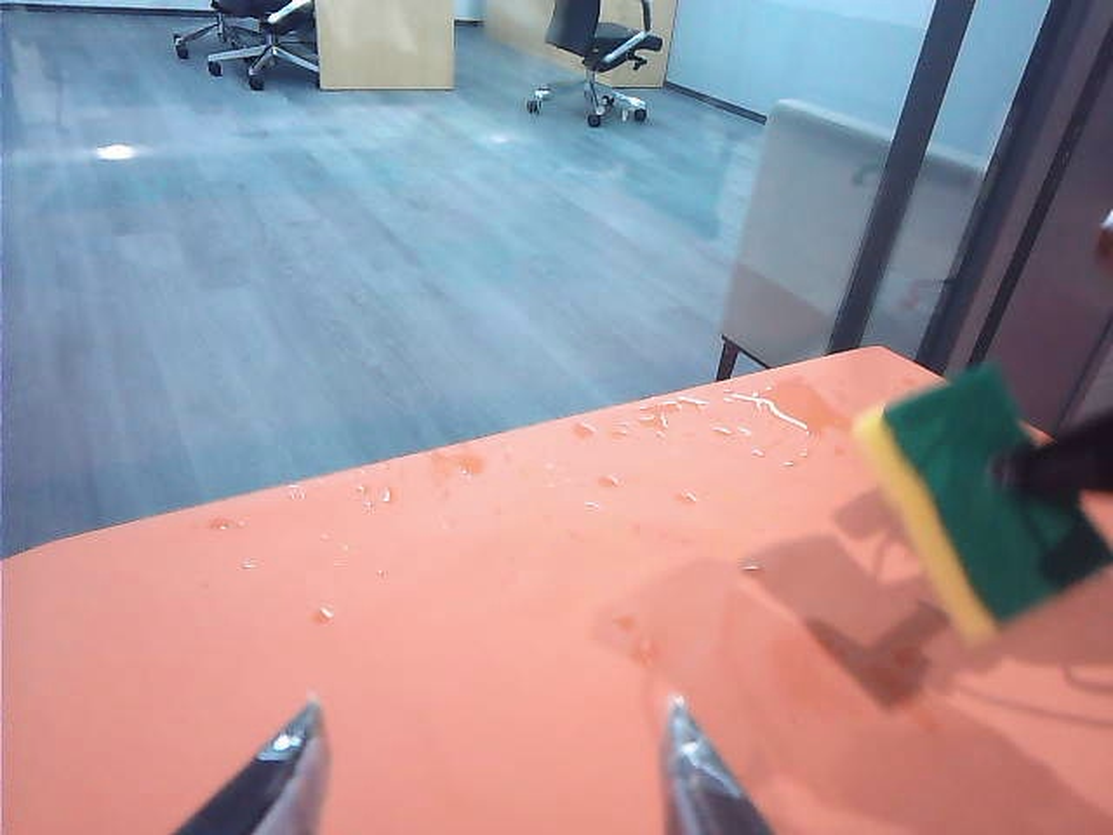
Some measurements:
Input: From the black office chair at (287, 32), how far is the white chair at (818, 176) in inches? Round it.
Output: 158
